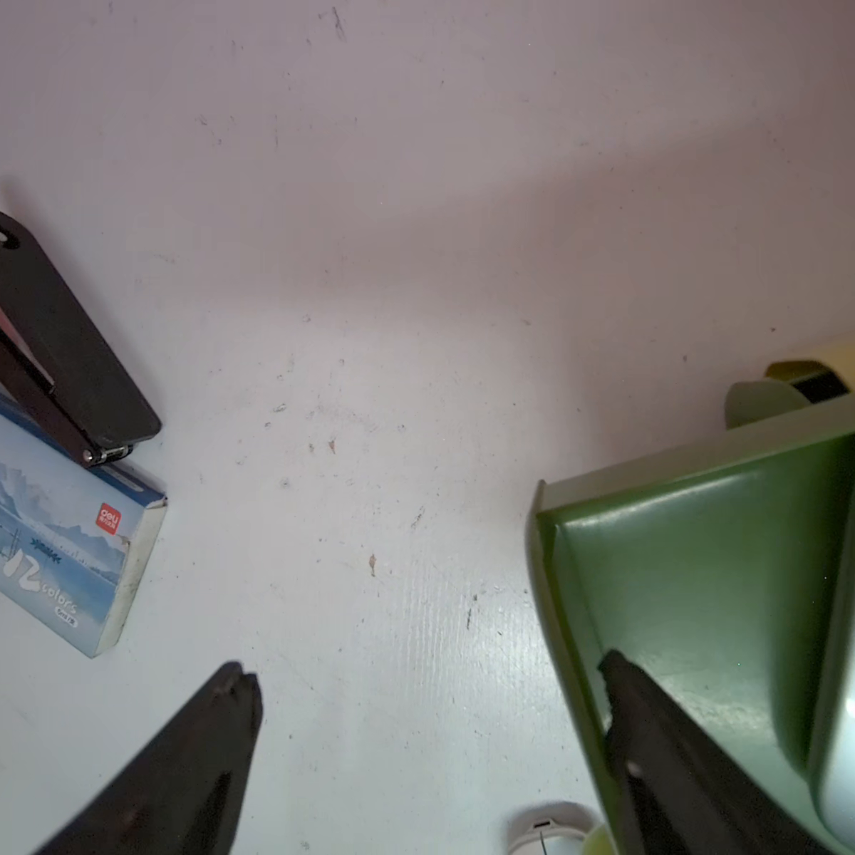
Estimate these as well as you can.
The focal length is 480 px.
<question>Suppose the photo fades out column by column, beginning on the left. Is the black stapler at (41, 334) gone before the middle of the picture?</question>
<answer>Yes</answer>
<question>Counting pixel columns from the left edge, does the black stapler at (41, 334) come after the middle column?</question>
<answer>No</answer>
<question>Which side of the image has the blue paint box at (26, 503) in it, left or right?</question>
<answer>Left</answer>
